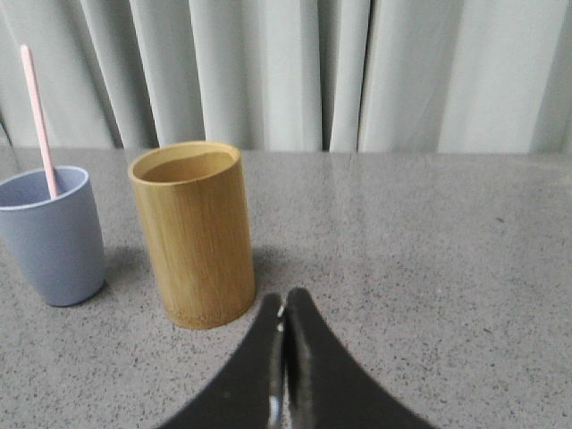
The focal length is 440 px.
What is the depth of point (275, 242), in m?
0.457
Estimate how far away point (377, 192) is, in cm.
54.3
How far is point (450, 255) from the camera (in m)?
0.418
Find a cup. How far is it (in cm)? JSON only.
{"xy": [188, 183], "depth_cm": 29.0}
